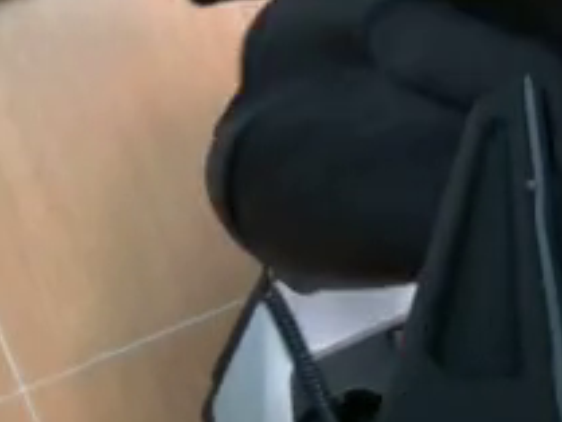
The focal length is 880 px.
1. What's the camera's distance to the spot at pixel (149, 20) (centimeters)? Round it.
That's 121 centimeters.
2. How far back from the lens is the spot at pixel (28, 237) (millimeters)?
Depth: 1218 millimeters.
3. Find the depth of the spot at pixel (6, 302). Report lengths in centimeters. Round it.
Close to 122 centimeters.
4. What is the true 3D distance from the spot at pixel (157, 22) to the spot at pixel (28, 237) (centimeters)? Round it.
It comes to 32 centimeters.
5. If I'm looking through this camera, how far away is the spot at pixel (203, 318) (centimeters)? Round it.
Roughly 122 centimeters.
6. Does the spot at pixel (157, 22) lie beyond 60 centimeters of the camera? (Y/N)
Y
